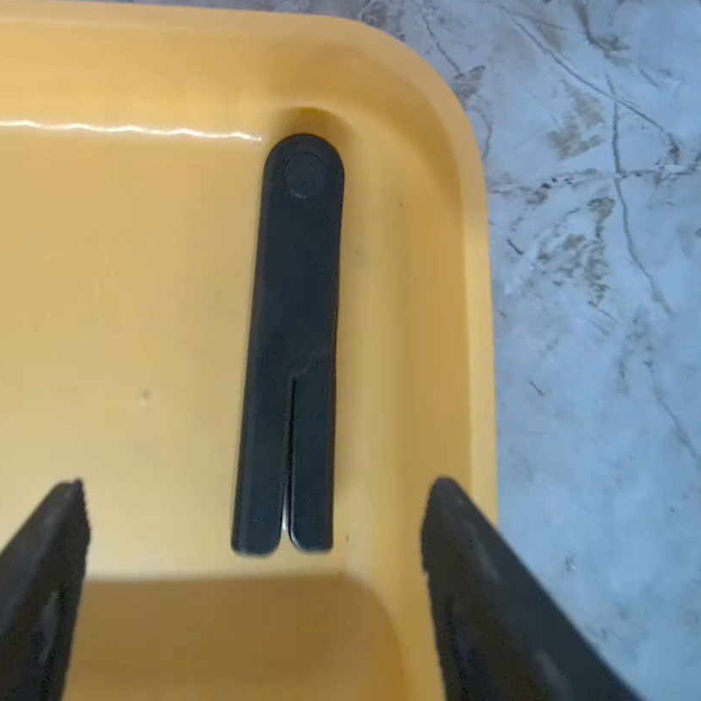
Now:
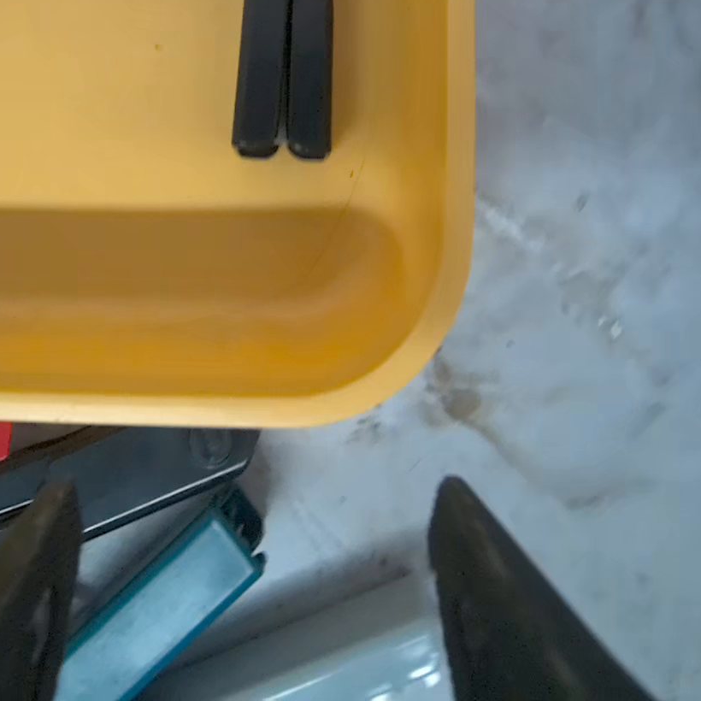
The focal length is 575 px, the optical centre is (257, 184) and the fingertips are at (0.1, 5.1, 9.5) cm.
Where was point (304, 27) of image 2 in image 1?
[308, 415]
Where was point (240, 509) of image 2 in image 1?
out of view
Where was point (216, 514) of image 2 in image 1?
out of view
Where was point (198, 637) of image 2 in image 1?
out of view
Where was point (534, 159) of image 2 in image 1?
[525, 518]
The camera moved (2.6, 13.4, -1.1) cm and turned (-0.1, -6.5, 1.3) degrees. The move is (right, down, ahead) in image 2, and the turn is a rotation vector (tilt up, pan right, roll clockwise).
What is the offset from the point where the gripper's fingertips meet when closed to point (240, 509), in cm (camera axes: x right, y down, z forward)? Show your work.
In image 1: out of view, so can't triangulate
Depth by eye: about 21.8 cm
Right of the camera: about -0.7 cm
Down from the camera: about 11.5 cm
From the fingertips = (right, down, depth) - fingertips = (-0.7, 11.5, 21.8) - (0.1, 5.1, 9.5) = (-0.8, 6.4, 12.3) cm
If I closed now, would that point be between the fingertips? no
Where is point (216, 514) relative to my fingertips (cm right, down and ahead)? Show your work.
In image 1: out of view, so can't triangulate
Depth by eye: about 19.6 cm
Right of the camera: about -1.4 cm
Down from the camera: about 10.5 cm
From the fingertips = (right, down, depth) - fingertips = (-1.4, 10.5, 19.6) - (0.1, 5.1, 9.5) = (-1.5, 5.4, 10.1) cm
If I closed now, would that point be between the fingertips? no
